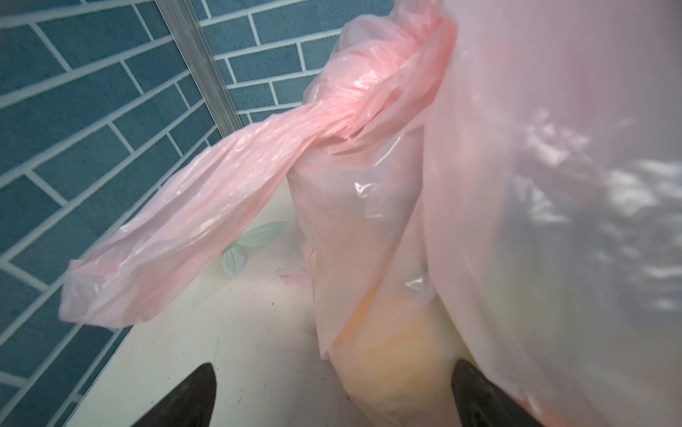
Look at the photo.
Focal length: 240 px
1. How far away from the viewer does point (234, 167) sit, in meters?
0.088 metres.
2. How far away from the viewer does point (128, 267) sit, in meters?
0.084 metres.
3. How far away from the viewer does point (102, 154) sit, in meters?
0.268 metres.
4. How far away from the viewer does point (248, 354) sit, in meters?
0.195 metres.
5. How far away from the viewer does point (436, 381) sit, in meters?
0.096 metres.
